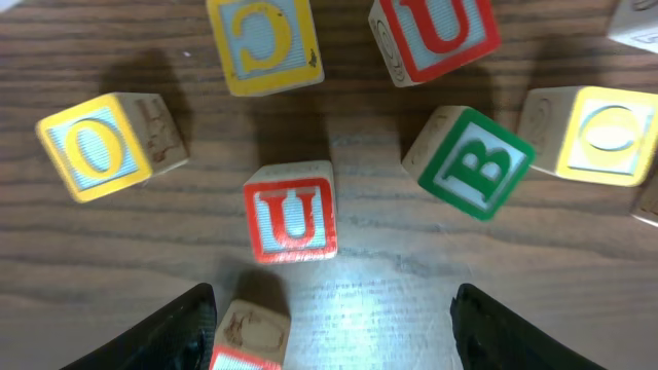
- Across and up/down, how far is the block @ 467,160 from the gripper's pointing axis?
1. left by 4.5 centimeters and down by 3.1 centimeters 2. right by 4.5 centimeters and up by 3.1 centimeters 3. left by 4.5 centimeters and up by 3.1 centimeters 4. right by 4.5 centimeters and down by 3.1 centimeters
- 2
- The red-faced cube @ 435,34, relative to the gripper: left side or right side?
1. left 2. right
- 2
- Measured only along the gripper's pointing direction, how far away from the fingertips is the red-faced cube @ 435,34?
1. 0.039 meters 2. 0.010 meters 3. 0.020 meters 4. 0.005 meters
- 1
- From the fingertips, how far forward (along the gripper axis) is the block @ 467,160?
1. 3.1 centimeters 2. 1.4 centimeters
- 1
